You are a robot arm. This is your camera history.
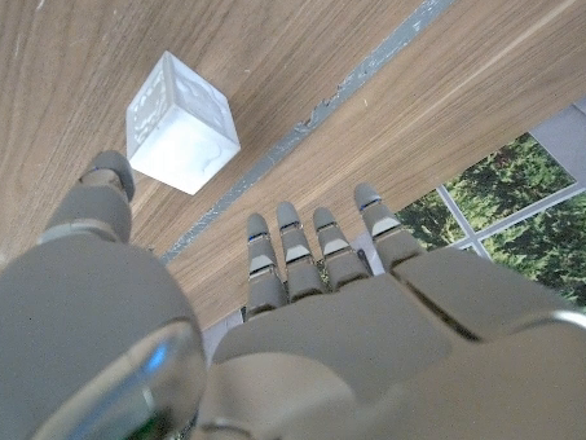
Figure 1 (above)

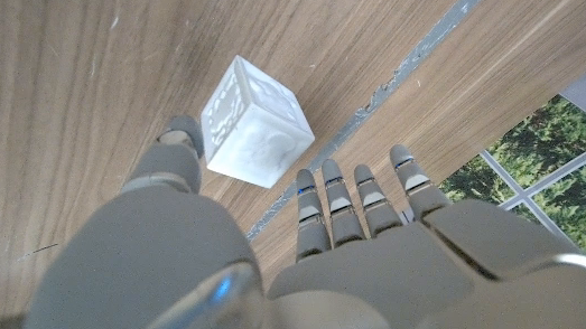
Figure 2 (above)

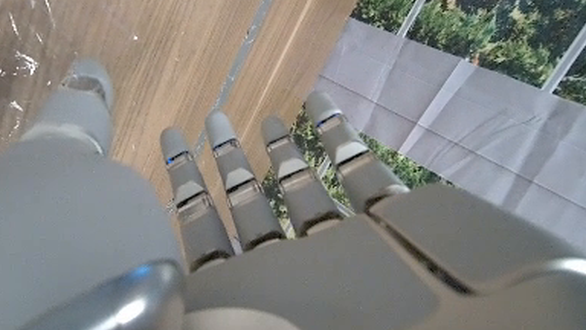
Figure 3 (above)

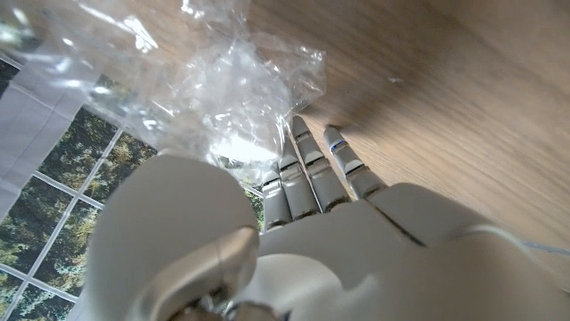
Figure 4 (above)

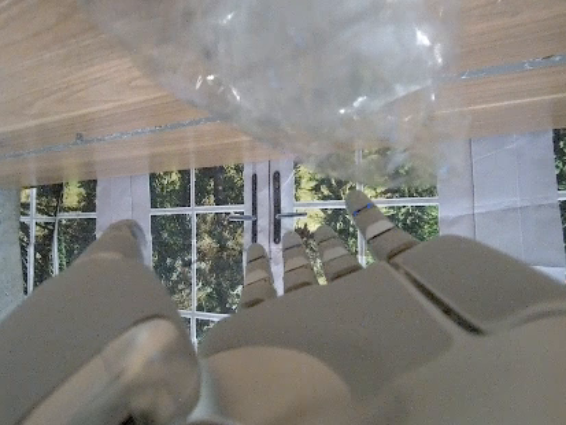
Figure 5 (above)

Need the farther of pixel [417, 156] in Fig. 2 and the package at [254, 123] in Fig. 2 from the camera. pixel [417, 156] in Fig. 2
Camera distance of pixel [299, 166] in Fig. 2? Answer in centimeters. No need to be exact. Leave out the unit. 28
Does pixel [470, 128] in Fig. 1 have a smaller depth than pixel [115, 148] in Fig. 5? yep
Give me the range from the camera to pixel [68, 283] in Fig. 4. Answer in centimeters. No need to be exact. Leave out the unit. 47
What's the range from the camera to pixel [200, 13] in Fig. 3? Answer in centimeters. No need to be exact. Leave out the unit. 28
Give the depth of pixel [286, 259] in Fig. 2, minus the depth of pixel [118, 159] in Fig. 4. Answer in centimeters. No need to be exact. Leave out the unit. -8
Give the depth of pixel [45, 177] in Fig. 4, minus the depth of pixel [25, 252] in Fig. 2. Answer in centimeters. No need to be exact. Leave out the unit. 24
